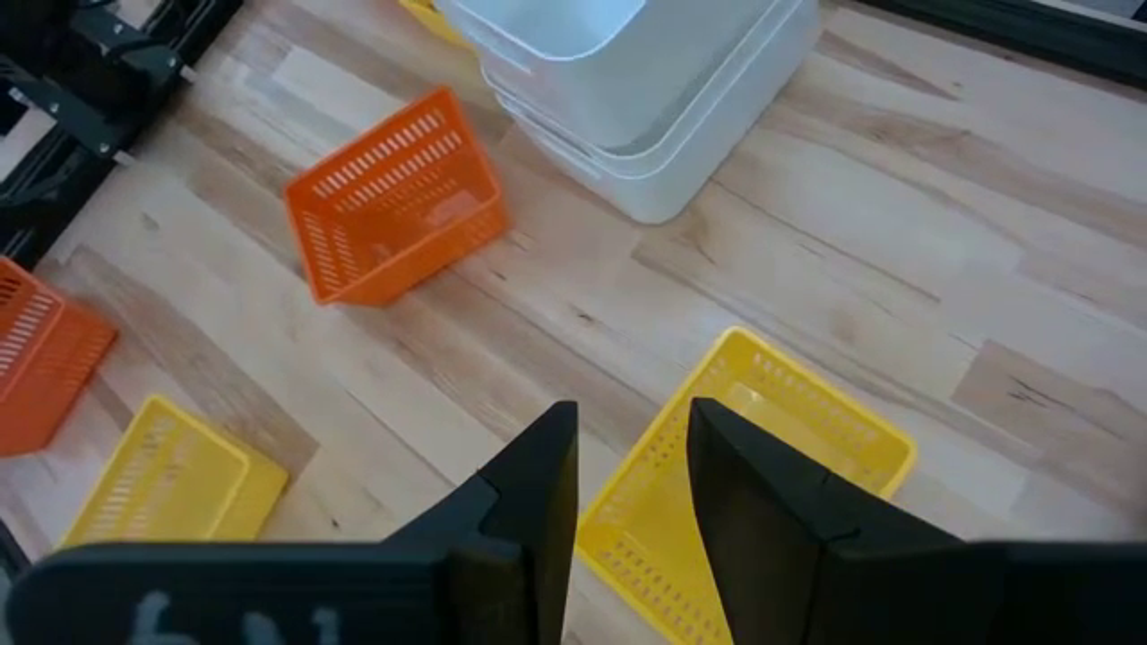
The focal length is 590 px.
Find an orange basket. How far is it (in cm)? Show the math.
Pixel: (396, 206)
Edges: (303, 261), (483, 153)
Size in the image = sqrt((483 - 303)^2 + (261 - 153)^2) = 210 px
Real size: about 15.9 cm
Distance from the camera = focal length * real size / size in the image = 590 * 15.9 / 210 = 44.7 cm
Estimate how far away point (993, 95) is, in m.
0.38
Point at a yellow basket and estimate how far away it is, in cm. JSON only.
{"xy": [189, 486], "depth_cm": 46.1}
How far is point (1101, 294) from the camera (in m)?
0.33
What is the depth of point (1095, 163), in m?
0.35
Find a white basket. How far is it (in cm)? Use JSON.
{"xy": [651, 180], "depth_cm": 36.6}
